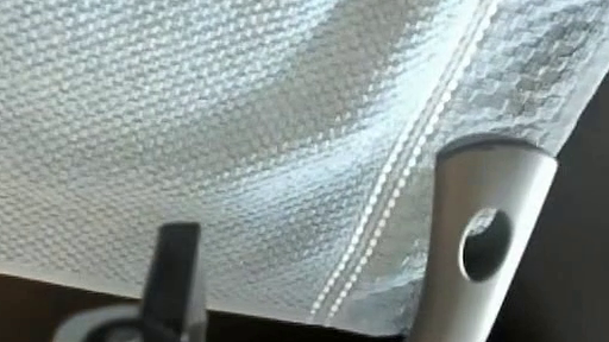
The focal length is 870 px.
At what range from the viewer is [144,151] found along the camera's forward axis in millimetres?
344

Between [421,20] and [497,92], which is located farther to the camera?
[497,92]

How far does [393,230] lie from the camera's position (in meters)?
0.377

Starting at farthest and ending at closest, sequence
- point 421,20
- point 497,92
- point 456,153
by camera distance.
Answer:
point 497,92
point 421,20
point 456,153

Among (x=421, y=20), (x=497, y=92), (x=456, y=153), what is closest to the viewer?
(x=456, y=153)

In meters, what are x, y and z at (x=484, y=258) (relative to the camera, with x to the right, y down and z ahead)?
(0.054, 0.026, 0.262)

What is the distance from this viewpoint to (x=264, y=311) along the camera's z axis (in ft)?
1.330

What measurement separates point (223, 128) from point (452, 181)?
0.121 metres

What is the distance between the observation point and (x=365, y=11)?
12.27 inches

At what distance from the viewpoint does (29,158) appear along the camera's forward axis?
34.1 cm

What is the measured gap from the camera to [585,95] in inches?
13.44

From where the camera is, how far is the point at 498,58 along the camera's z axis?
0.328 meters

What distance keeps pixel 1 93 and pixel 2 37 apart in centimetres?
2.4

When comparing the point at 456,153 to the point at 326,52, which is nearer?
the point at 456,153

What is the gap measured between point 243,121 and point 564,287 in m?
0.180

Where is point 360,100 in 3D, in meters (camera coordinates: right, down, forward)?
(0.021, -0.027, 0.333)

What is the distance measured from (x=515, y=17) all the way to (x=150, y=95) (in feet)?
0.450

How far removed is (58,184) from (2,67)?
2.24 inches

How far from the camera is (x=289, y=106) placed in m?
0.334

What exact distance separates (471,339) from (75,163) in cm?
16.7

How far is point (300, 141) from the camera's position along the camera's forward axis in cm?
34.4

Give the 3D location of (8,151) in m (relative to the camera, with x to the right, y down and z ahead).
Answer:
(-0.116, -0.008, 0.338)

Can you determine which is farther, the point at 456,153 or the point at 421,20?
the point at 421,20
